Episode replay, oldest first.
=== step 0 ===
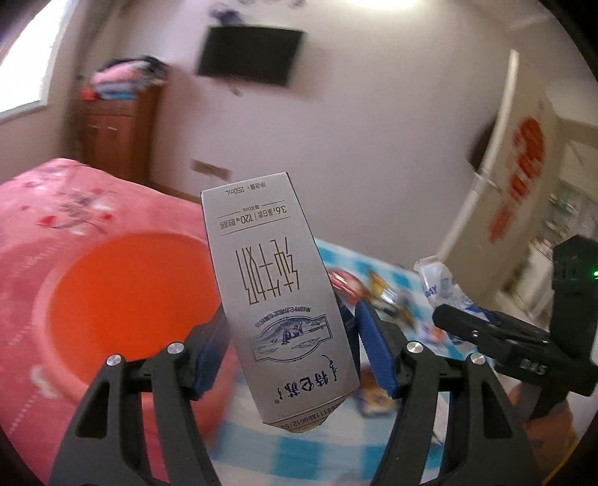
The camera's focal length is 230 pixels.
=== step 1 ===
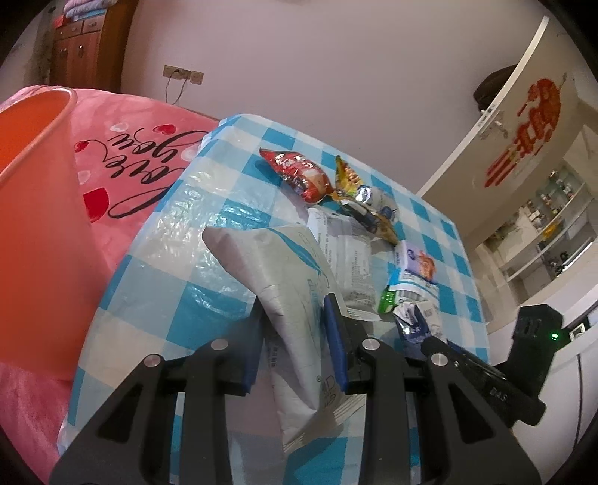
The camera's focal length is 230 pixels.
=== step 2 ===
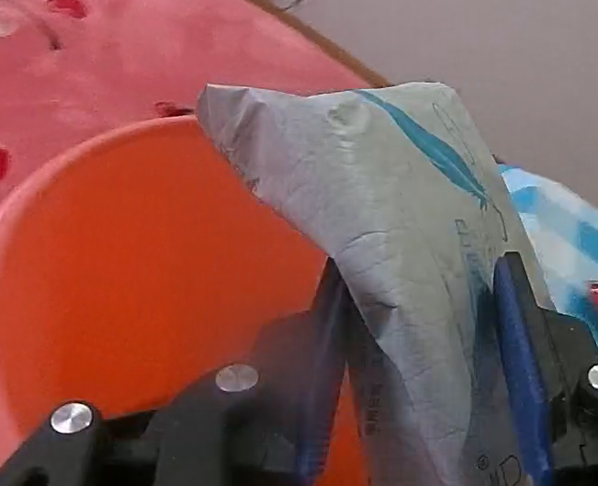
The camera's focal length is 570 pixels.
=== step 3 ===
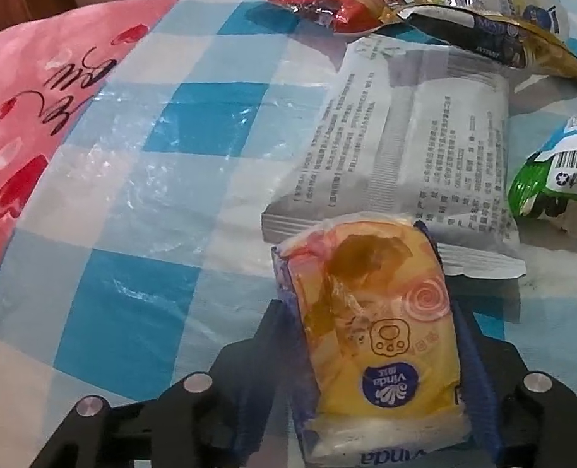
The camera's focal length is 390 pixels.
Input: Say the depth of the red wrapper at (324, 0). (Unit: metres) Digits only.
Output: 0.210
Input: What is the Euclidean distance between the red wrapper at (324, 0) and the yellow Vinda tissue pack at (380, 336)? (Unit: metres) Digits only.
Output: 0.202
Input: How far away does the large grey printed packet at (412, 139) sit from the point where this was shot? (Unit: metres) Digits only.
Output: 0.141
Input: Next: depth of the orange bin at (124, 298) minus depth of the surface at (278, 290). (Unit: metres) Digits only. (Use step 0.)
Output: 0.120
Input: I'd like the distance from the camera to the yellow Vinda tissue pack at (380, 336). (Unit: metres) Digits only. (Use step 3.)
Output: 0.110
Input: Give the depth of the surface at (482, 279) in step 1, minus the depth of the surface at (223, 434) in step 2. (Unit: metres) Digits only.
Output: 2.102
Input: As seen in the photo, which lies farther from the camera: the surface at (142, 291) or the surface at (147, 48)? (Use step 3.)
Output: surface at (147, 48)
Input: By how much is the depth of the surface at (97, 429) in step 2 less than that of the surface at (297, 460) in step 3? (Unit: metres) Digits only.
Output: 0.032
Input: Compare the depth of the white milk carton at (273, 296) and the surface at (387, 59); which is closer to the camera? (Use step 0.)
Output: white milk carton at (273, 296)
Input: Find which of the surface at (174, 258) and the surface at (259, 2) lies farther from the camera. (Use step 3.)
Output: surface at (259, 2)
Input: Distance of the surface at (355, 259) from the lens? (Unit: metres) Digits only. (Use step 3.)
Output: 0.123
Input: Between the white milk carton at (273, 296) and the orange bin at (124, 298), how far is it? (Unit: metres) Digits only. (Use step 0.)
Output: 0.243
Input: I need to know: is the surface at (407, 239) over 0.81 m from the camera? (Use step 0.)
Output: Yes
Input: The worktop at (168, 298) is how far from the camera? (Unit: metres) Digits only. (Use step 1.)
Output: 0.168
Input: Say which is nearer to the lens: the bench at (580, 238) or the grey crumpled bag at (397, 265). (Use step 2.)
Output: grey crumpled bag
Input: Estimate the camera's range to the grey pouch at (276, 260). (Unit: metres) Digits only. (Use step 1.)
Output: 0.113
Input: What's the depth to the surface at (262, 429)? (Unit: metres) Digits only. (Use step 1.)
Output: 0.135
